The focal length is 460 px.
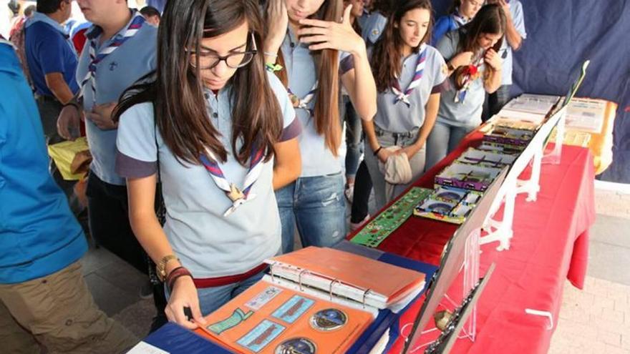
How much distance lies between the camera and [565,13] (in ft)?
11.3

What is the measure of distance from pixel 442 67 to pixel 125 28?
1342 millimetres

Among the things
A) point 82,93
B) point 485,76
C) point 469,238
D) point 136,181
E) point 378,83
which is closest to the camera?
point 469,238

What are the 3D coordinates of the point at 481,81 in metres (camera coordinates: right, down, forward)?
(0.95, -0.54, 2.61)

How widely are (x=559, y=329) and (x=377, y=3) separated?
2446 millimetres

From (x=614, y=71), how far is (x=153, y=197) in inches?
142

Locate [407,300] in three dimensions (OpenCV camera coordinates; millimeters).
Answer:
(184, 244, 907)

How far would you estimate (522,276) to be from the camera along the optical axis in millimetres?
1154

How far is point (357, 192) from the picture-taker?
2689mm

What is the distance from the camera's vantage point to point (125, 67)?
1.52 m

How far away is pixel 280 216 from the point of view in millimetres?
1401

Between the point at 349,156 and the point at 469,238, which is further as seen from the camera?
the point at 349,156

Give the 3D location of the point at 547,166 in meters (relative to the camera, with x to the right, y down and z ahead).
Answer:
(0.98, -0.05, 1.93)

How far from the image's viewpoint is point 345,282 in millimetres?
896

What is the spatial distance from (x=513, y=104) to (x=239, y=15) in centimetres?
281

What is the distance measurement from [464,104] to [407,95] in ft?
2.08

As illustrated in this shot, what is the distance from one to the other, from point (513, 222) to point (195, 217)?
1.00 metres

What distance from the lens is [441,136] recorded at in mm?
2529

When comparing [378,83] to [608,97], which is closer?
[378,83]

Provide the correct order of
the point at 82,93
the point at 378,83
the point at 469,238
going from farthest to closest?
the point at 378,83, the point at 82,93, the point at 469,238

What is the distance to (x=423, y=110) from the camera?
2.06 meters

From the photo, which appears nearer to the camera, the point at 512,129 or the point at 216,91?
the point at 216,91

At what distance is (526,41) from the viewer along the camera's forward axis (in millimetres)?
3633
